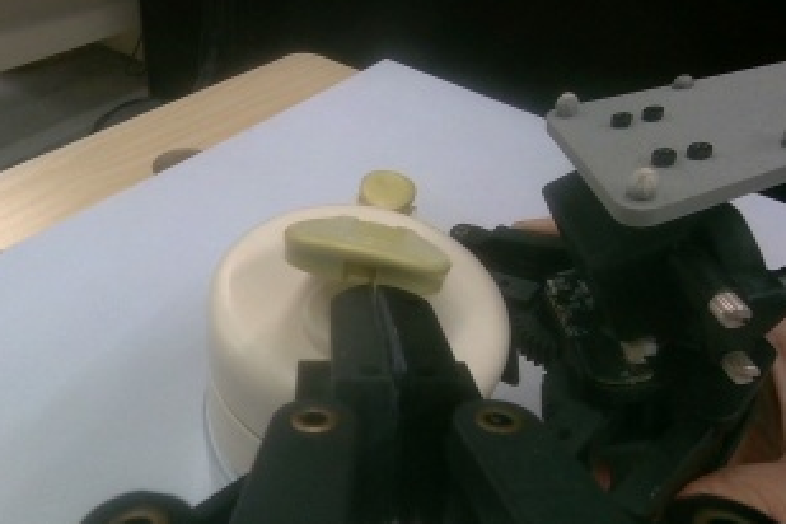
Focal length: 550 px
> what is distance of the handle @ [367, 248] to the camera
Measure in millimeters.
97 mm or so.
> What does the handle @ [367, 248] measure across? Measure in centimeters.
1.2 cm or so.
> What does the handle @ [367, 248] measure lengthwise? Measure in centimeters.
Probably 3.0 cm.
